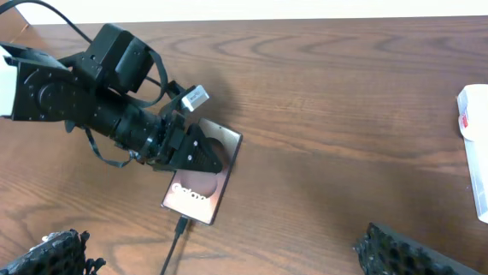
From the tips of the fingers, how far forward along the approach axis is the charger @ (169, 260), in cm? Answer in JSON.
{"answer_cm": 22}

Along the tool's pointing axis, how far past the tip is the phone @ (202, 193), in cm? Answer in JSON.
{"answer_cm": 28}

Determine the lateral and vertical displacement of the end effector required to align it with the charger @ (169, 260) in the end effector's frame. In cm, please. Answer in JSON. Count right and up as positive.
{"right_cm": -7, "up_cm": -23}

